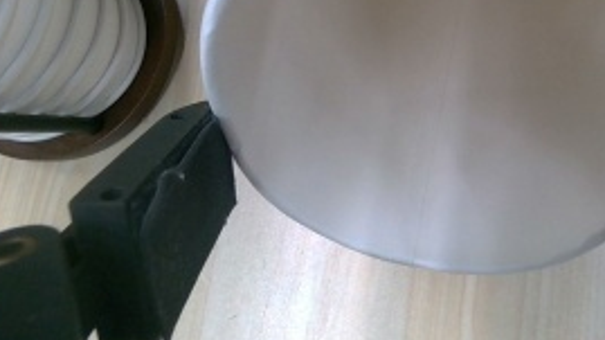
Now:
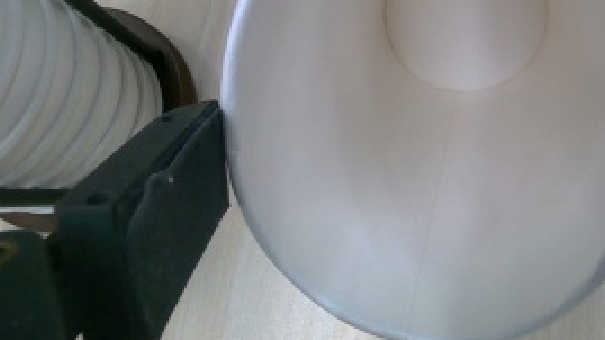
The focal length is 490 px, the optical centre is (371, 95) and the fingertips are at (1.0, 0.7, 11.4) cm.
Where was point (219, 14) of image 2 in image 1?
out of view
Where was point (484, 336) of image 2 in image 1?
[478, 269]
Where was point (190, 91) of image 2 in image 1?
[174, 16]
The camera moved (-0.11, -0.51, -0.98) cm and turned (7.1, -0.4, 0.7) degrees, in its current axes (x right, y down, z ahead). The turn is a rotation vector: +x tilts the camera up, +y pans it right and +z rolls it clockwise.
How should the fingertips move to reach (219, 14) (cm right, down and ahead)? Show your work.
In image 1: out of view, so can't triangulate
Depth: about 24.9 cm
Right of the camera = (x - centre x) * depth / focal length = (219 - 371) * 24.9 / 490 = -7.7 cm
Down from the camera = (y - centre y) * depth / focal length = (14 - 95) * 24.9 / 490 = -4.1 cm
From the fingertips = (right, down, depth) - fingertips = (-7.7, -4.1, 24.9) - (1.0, 0.7, 11.4) = (-8.7, -4.8, 13.5) cm
Is that point where the fingertips would close? no
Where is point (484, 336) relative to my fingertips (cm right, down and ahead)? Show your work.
In image 1: (478, 269)
Lens distortion: small
Without the rotation = (478, 269) rotated by (-7.1, 0.4, -0.7) degrees = (490, 340)
Parallax in x = 490 - 484 = 6 px, too small to triangulate
Depth: about 8.8 cm
Right of the camera = (x - centre x) * depth / focal length = (484 - 371) * 8.8 / 490 = 2.0 cm
Down from the camera = (y - centre y) * depth / focal length = (336 - 95) * 8.8 / 490 = 4.3 cm
From the fingertips = (right, down, depth) - fingertips = (2.0, 4.3, 8.8) - (1.0, 0.7, 11.4) = (1.0, 3.6, -2.6) cm
Is that point where the fingertips would close? no
